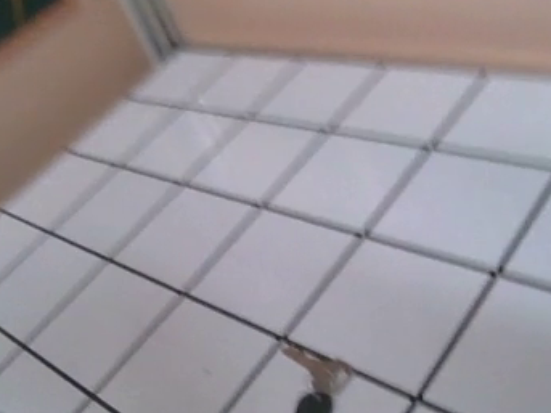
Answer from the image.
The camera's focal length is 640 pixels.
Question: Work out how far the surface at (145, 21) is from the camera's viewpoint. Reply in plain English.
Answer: The surface at (145, 21) has a depth from the camera of 33.0 inches.

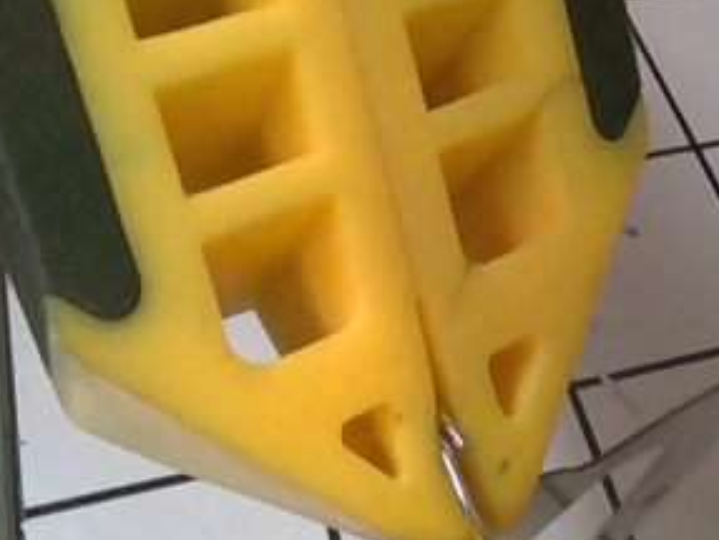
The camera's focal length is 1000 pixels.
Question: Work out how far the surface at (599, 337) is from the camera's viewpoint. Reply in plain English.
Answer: The surface at (599, 337) has a depth from the camera of 15.3 inches.

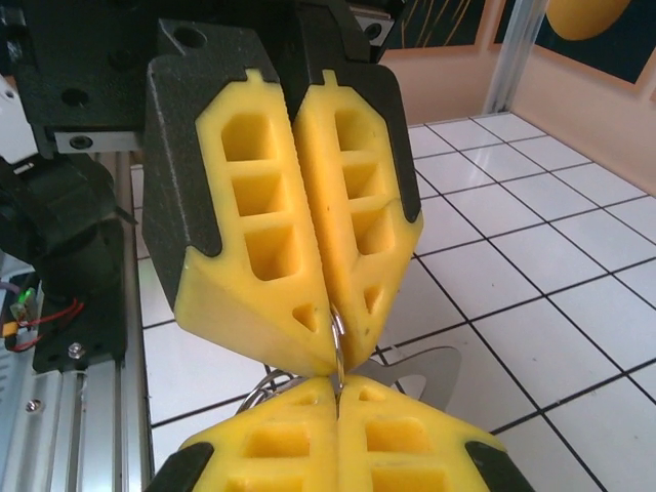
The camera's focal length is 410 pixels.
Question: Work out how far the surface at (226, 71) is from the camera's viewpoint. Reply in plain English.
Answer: The surface at (226, 71) has a depth from the camera of 3.1 inches.

